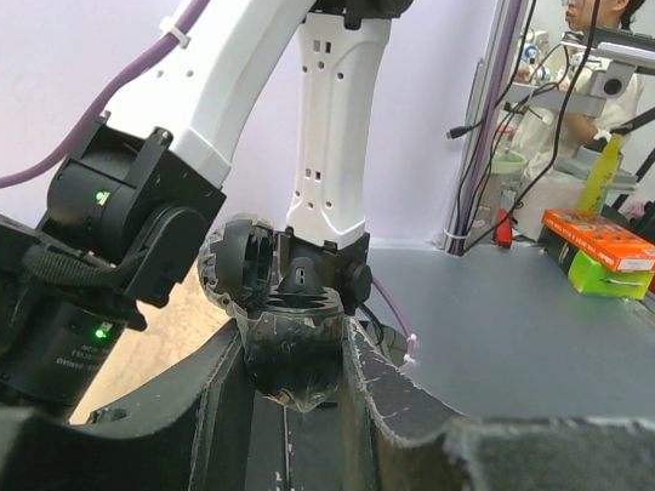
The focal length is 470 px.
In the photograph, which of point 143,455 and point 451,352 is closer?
point 143,455

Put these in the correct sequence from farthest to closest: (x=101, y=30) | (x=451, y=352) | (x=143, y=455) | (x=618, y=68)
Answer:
(x=618, y=68), (x=101, y=30), (x=451, y=352), (x=143, y=455)

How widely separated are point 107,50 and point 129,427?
70.4 centimetres

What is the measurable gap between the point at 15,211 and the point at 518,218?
0.859 metres

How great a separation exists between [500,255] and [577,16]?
88.2 cm

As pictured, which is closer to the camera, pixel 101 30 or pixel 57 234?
pixel 57 234

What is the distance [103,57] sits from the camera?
64.7cm

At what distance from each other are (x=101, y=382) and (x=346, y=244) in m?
0.272

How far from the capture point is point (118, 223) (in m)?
0.227

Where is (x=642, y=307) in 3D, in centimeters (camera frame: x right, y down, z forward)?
(47.2, 9.3, 70.5)

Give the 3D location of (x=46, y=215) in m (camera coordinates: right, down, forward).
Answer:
(-0.154, -0.017, 0.256)

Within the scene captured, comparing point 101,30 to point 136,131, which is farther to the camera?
point 101,30

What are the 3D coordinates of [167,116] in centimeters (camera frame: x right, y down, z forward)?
(-8.2, -6.6, 24.3)

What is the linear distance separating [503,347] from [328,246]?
0.288 metres

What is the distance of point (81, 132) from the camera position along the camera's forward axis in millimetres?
258

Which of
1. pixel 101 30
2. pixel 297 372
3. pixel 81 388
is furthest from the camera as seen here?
pixel 101 30

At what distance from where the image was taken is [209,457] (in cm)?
7.6

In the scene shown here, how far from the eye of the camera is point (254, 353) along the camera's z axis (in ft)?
0.386

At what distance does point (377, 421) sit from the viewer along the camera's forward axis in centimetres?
6.9

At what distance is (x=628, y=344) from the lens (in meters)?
0.614

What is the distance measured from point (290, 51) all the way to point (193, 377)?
25.97 inches

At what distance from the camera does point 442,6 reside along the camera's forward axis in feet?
2.169

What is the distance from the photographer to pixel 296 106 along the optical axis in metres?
0.710
